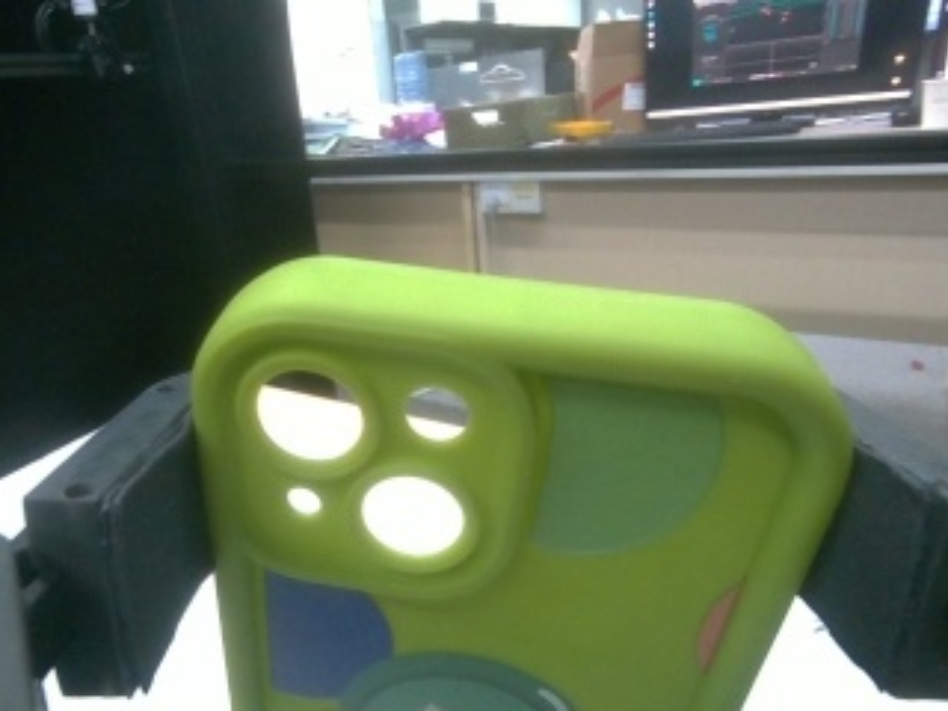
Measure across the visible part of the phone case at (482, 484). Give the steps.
Actual size ~ 7.7 cm
Endpoints: (205, 484), (842, 484)
Apparent size = 842 - 205 = 637 px
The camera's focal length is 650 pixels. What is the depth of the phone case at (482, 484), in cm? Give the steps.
Distance = focal length * actual size / apparent size = 650 * 7.7 / 637 = 7.9 cm
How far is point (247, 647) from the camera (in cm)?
9.2
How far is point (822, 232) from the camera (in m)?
1.394
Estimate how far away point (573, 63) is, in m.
1.972
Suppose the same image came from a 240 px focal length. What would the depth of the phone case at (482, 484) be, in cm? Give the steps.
Distance = focal length * actual size / apparent size = 240 * 7.7 / 637 = 2.9 cm
